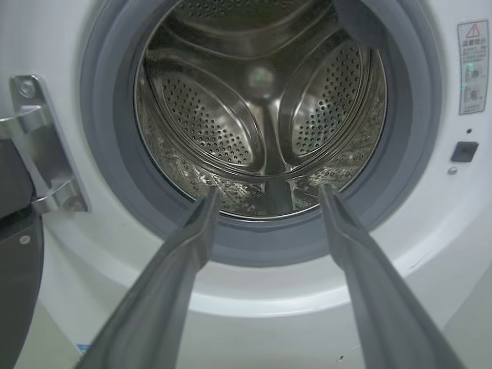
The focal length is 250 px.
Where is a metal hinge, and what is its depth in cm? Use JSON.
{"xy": [28, 127], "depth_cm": 20.8}
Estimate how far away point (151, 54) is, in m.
0.54
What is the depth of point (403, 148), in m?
0.26
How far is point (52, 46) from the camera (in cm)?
19.7
